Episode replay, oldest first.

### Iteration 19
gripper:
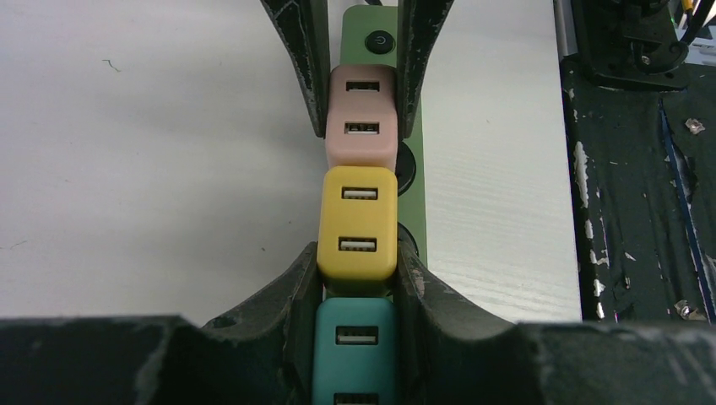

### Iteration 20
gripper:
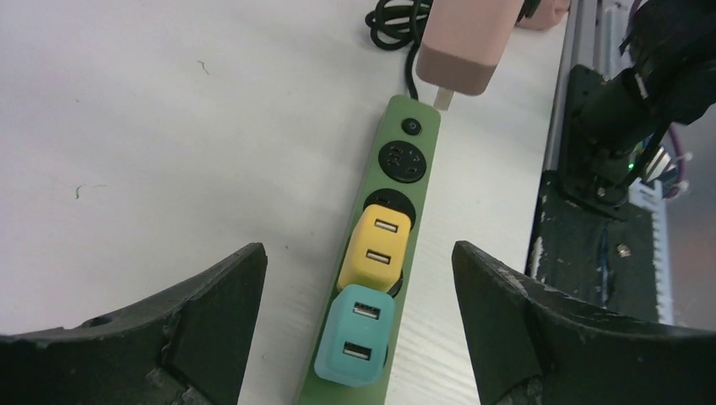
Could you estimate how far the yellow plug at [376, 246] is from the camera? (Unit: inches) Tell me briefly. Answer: The yellow plug at [376, 246] sits 7.1 inches from the camera.
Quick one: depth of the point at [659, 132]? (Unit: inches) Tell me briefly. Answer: The depth of the point at [659, 132] is 12.5 inches.
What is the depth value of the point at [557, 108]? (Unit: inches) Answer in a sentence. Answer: The point at [557, 108] has a depth from the camera of 15.2 inches.
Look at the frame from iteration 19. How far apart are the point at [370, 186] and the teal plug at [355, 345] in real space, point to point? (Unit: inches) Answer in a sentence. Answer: From the point at [370, 186] to the teal plug at [355, 345] it is 2.0 inches.
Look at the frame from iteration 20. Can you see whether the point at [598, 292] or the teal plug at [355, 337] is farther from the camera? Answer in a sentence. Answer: Comparing the teal plug at [355, 337] and the point at [598, 292], the more distant object is the point at [598, 292].
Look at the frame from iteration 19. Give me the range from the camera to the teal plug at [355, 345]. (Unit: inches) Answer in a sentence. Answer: Along the camera's viewing axis, the teal plug at [355, 345] is 4.1 inches out.
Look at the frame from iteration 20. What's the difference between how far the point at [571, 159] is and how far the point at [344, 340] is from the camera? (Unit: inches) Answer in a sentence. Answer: Seen from the camera, the point at [571, 159] lies further off than the point at [344, 340] by about 7.4 inches.
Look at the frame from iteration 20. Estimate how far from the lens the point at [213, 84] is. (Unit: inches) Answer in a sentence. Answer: The point at [213, 84] lies at roughly 11.6 inches from the camera.
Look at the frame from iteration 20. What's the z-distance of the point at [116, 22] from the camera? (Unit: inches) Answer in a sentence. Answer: The distance between the lens and the point at [116, 22] is 11.8 inches.
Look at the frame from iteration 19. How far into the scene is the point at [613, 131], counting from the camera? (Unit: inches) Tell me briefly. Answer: The point at [613, 131] sits 9.5 inches from the camera.
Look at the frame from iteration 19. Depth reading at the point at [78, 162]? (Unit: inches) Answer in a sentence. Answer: The range from the camera to the point at [78, 162] is 8.4 inches.
